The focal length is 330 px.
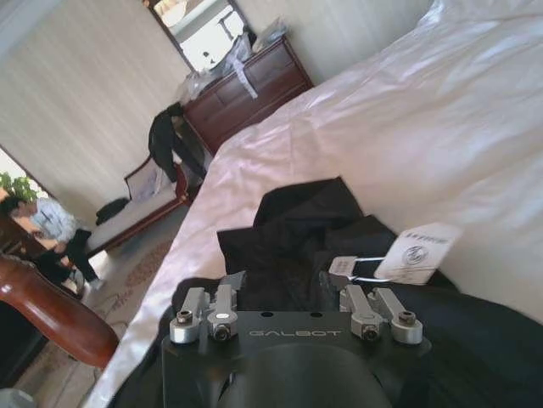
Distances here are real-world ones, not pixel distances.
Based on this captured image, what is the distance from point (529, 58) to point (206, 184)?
100.0cm

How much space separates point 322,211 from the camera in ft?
1.516

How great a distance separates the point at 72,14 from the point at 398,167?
12.349 ft

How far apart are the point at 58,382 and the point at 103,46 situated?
296.7cm

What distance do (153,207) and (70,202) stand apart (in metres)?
1.596

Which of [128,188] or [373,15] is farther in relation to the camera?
[128,188]

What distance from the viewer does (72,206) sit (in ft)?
13.467

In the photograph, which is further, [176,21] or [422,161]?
[176,21]

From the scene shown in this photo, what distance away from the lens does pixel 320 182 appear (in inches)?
20.49

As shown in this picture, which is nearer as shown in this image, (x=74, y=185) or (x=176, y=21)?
(x=176, y=21)

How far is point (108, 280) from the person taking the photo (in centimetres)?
323.9

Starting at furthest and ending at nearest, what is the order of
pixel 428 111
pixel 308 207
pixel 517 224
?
pixel 428 111, pixel 308 207, pixel 517 224

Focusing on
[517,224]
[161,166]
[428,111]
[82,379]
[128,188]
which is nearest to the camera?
[517,224]

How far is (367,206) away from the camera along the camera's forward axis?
0.536m

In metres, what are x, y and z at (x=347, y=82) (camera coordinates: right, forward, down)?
(0.309, 1.285, -0.480)

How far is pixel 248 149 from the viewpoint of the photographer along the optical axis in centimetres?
133.9

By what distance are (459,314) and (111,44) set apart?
12.547 ft

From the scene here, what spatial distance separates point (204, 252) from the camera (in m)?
0.729

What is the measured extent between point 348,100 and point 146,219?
8.842ft

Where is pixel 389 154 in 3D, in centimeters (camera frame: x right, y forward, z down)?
(22.5, 61.5, -9.7)

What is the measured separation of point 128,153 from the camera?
3766mm

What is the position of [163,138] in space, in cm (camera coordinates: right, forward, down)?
(-88.8, 281.6, -58.1)

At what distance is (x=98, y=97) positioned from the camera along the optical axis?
3492mm
